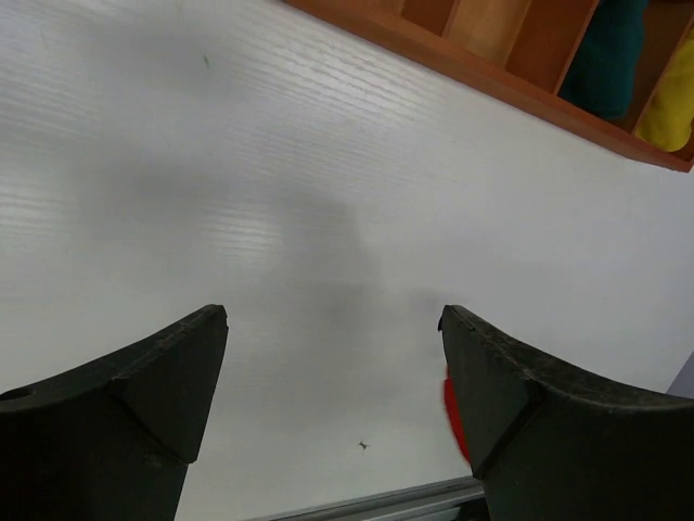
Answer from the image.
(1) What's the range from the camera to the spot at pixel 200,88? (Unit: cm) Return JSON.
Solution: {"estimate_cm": 20.5}
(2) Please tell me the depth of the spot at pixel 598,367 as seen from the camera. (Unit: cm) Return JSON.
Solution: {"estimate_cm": 49.9}
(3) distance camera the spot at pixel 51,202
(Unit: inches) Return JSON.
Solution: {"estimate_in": 7.9}
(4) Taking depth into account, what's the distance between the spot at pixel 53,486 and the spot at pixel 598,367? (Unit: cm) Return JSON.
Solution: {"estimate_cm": 55.8}
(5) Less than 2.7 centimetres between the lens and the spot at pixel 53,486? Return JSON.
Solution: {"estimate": false}
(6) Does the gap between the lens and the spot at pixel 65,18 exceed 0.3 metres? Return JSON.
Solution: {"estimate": false}
